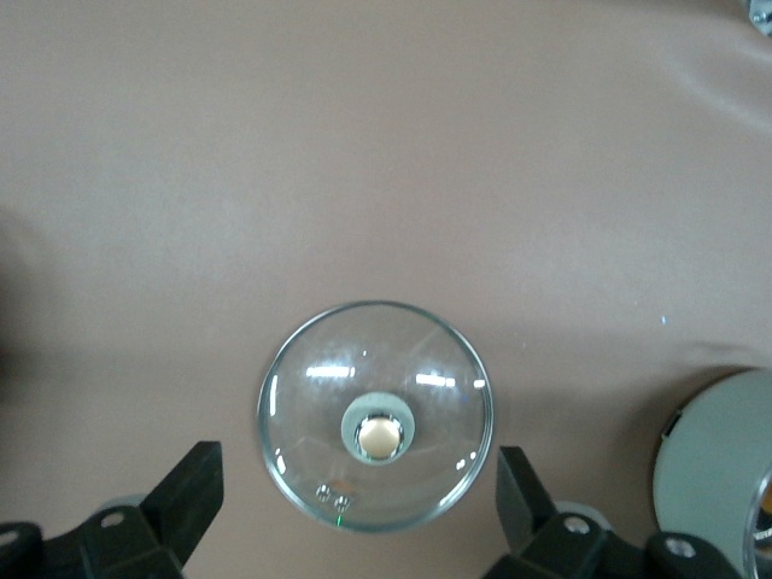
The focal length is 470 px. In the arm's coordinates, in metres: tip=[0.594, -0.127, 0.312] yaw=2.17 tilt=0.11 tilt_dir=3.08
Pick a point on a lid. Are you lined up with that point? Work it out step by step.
Lid: at (373, 350)
Going straight down, the gripper lands at: (359, 355)
Gap right in the image ≈ 0.013 m
Gap up in the image ≈ 0.005 m
Image right, in the arm's axes = (cos(yaw), sin(yaw)) = (cos(2.17), sin(2.17)) = (-0.564, 0.826)
Image up, in the arm's axes = (-sin(yaw), cos(yaw)) = (-0.826, -0.564)
Move = gap right × image right + gap up × image up = 0.013 × (-0.564, 0.826) + 0.005 × (-0.826, -0.564) = (-0.011, 0.008) m
Target = tip + move = (0.594, -0.127) + (-0.011, 0.008) = (0.583, -0.119) m
Length of the move = √((-0.011)² + 0.008²) = 0.014 m
Lined up (within 0.02 m)? 0.014 < 0.02, so yes
